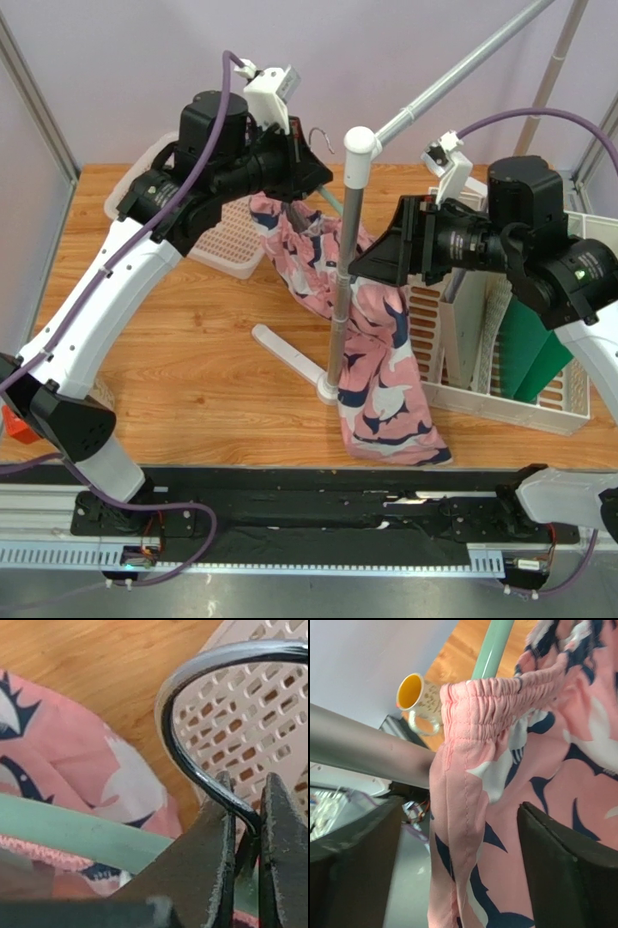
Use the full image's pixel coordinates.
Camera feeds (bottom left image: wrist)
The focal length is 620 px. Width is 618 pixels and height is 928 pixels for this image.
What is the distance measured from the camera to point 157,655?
58.4cm

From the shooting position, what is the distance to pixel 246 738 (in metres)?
0.439

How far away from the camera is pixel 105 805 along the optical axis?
20.26 inches

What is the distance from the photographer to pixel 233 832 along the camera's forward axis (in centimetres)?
10.9

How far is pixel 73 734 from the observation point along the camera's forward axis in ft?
1.748

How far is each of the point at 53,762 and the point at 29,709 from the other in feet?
0.167

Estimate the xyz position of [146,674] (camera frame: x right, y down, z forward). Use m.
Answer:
(-0.005, -0.093, 0.577)

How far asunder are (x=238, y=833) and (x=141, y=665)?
1.592 feet

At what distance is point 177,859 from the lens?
0.095m

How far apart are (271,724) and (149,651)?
0.215 metres

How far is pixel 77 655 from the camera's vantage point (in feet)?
1.852

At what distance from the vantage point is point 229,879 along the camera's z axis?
0.087m

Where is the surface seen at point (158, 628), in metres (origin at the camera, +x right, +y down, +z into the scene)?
(0.006, -0.141, 0.592)

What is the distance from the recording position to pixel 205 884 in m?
0.085

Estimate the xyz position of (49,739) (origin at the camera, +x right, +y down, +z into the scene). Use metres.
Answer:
(-0.084, -0.030, 0.534)
